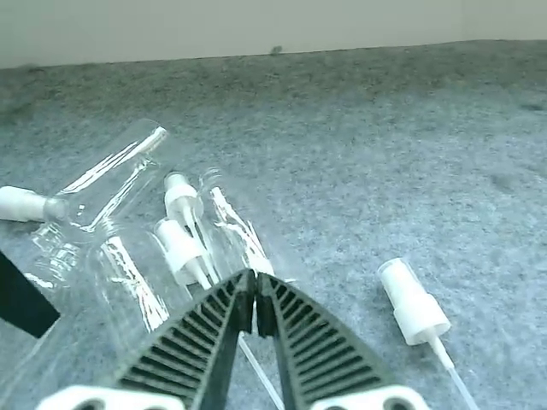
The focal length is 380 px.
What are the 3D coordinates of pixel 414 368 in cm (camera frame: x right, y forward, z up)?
(6.4, 18.7, -7.9)

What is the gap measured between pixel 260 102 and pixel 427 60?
179 mm

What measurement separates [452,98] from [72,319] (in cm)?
33.6

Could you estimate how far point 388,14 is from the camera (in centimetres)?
38.7

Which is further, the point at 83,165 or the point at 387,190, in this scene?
the point at 83,165

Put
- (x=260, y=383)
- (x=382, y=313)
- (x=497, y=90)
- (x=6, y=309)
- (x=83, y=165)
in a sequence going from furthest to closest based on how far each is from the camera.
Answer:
(x=497, y=90), (x=83, y=165), (x=382, y=313), (x=260, y=383), (x=6, y=309)

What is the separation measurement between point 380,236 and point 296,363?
167mm

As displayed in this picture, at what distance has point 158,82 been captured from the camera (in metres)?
0.381

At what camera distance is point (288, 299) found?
11.3 centimetres

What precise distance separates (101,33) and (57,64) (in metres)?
0.065

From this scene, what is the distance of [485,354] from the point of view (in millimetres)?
190

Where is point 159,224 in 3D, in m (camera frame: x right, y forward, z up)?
(-0.075, 0.235, -0.012)

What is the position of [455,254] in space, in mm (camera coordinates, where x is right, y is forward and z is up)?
(103, 232, -29)

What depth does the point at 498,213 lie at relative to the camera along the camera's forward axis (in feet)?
0.829

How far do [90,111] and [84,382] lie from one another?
0.817ft

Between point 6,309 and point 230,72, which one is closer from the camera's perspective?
point 6,309

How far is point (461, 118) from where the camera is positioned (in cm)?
32.3

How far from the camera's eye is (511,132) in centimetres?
30.8

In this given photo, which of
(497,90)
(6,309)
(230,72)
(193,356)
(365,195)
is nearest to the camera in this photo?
(193,356)

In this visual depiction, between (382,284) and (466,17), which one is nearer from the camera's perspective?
(382,284)

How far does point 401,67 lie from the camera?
15.05 inches

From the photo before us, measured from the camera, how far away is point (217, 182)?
11.04 inches

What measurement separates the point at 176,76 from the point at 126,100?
2.22 inches
